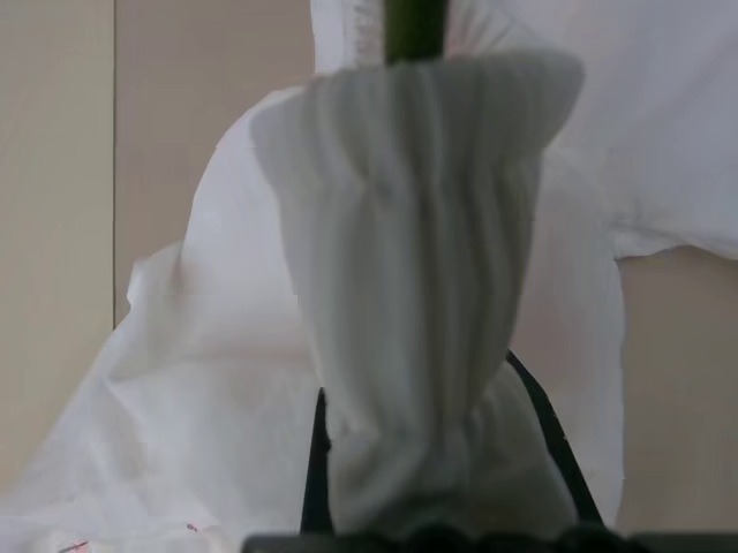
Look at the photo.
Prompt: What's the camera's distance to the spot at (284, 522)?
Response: Approximately 15.8 cm.

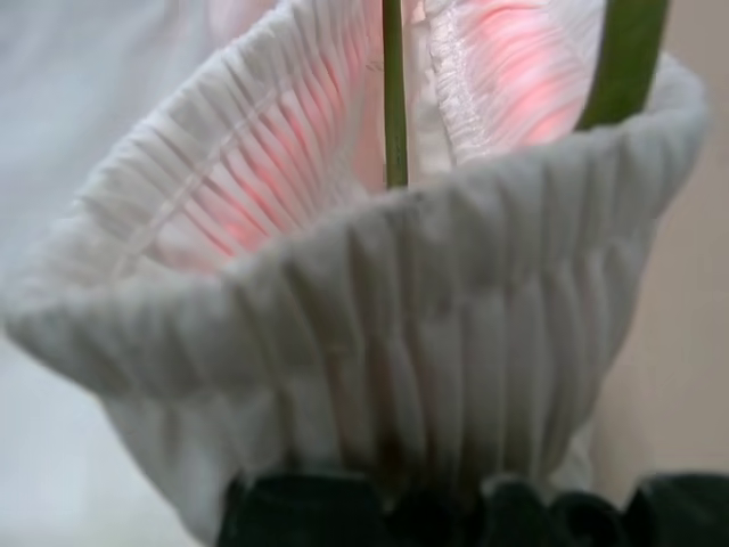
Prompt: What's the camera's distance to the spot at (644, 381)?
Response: Approximately 18.0 cm.

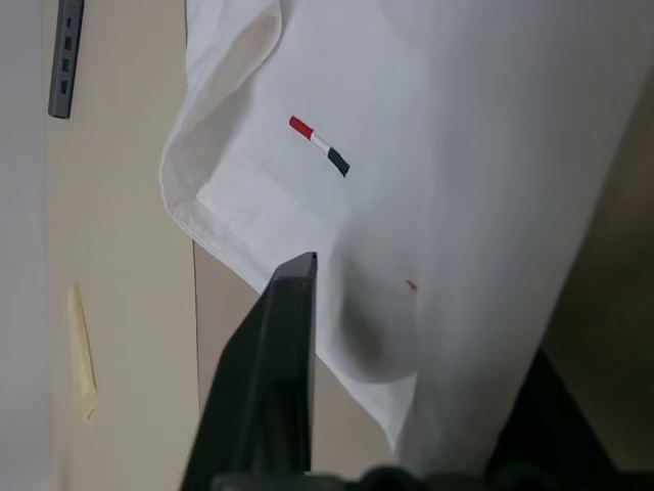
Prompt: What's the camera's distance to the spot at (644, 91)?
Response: Approximately 8.8 cm.

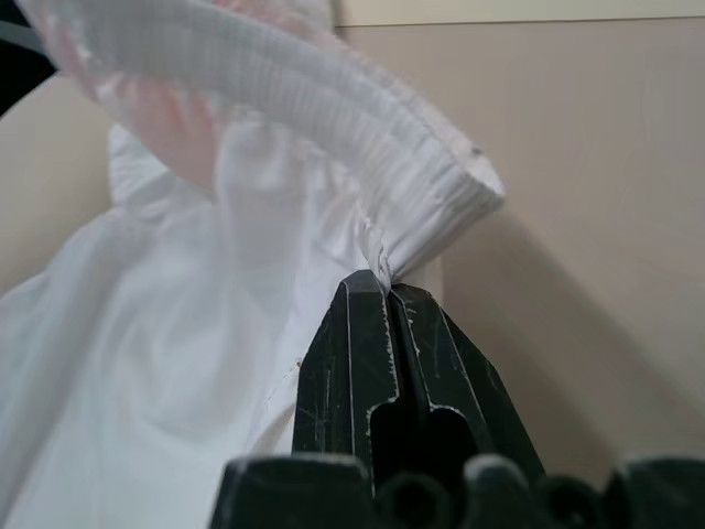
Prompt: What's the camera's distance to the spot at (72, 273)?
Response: Approximately 26.5 cm.

